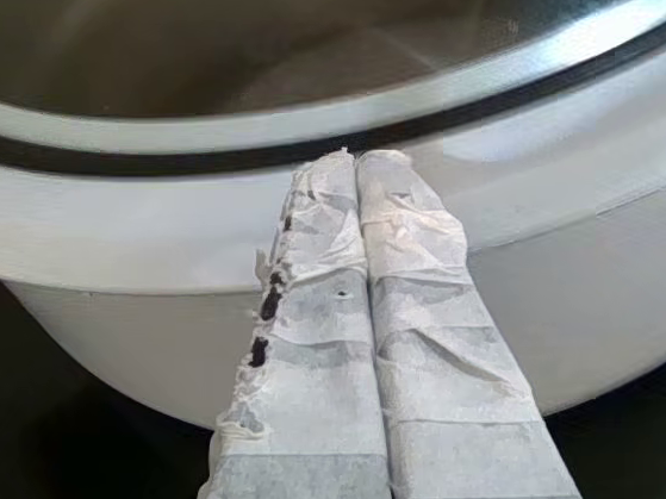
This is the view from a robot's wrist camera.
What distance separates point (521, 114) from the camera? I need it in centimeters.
Point (521, 114) lies at roughly 14.8 centimeters from the camera.
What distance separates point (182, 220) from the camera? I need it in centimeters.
Point (182, 220) lies at roughly 15.2 centimeters from the camera.
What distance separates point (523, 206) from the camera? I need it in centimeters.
Point (523, 206) lies at roughly 14.2 centimeters from the camera.
